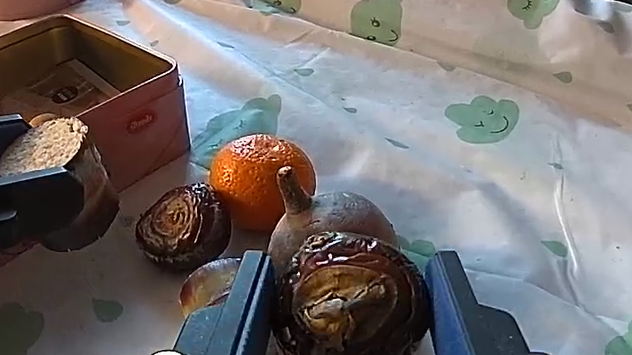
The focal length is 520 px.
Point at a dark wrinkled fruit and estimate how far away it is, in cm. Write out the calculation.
Location: (351, 306)
Edges: (285, 273), (417, 348)
Span in the image = √((417 - 285)² + (348 - 273)²) = 152 px
True span ≈ 3.3 cm
Distance from the camera = focal length · true span / span in the image = 520 · 3.3 / 152 = 11.3 cm
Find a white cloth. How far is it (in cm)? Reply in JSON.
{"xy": [507, 121], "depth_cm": 31.4}
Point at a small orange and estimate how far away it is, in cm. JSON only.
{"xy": [247, 167], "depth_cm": 21.0}
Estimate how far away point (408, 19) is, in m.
0.392
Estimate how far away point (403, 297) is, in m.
0.107
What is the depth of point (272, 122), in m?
0.296
